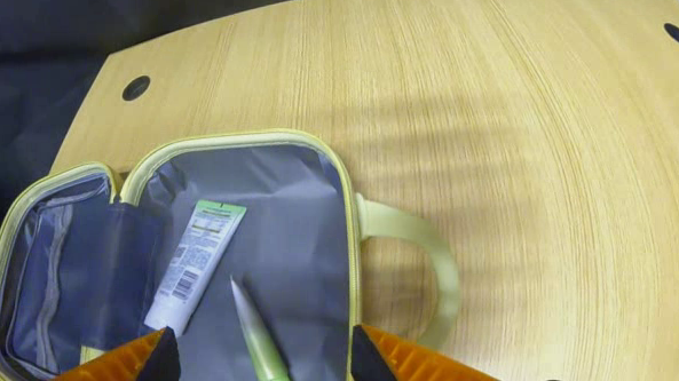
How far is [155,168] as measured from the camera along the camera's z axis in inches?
13.06

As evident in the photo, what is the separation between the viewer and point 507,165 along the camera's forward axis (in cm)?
32.4

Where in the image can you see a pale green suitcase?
(345, 262)

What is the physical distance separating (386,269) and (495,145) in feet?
0.549

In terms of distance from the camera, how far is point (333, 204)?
33.2 cm

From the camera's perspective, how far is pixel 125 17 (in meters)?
0.461

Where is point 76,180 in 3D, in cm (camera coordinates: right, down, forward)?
(-30.0, -1.2, 34.9)

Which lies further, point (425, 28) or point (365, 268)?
point (425, 28)

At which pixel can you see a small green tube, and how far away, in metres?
(258, 335), 0.281 metres

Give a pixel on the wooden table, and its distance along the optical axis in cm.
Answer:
(550, 160), 31.5 cm

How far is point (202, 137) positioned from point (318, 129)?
124mm

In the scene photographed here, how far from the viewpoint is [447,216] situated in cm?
31.5

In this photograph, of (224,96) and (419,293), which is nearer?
(419,293)

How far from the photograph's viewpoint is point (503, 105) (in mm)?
351

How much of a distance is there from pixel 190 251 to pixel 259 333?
0.370 feet

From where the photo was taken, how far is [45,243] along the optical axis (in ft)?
1.122

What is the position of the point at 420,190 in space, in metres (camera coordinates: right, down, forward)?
(0.075, 0.000, 0.333)

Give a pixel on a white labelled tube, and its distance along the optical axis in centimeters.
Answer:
(196, 262), 32.0 centimeters

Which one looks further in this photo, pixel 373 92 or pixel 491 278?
pixel 373 92

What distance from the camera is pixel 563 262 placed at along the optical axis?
0.273 meters

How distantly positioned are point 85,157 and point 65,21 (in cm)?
28.1
